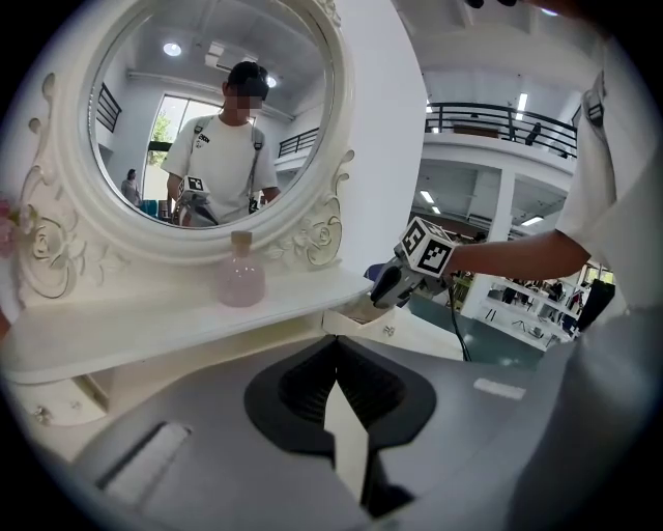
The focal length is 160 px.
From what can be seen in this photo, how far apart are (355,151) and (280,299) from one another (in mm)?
416

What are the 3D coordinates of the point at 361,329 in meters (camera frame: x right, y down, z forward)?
(0.048, 0.118, 0.264)

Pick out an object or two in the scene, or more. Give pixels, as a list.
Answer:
- round mirror (207,115)

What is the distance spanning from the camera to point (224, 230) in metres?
0.223

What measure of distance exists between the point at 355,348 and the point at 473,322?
308.4cm

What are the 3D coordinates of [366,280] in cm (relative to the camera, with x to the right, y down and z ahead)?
(8.9, 4.9, 42.5)

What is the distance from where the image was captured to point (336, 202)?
379 millimetres

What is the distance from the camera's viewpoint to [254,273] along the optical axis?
222mm

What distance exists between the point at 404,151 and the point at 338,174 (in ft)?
1.824

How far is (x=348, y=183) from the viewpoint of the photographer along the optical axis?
1.328 ft

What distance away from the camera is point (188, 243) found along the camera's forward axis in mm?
177

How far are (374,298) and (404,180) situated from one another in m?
0.717

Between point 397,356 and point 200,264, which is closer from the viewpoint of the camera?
point 397,356

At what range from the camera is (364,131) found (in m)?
0.368

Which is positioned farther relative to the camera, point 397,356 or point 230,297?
point 230,297

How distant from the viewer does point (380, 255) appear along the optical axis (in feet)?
2.597

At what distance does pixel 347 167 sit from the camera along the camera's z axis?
0.362 meters

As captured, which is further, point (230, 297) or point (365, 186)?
point (365, 186)
